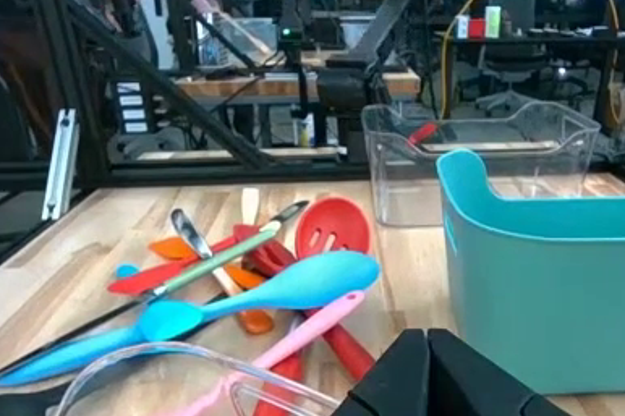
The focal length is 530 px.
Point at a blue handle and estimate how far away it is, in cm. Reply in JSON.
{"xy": [67, 358], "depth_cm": 34.5}
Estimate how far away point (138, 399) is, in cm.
34.0
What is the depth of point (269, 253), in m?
0.47
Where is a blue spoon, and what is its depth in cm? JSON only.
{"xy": [321, 277], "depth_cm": 39.7}
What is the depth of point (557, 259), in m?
0.28
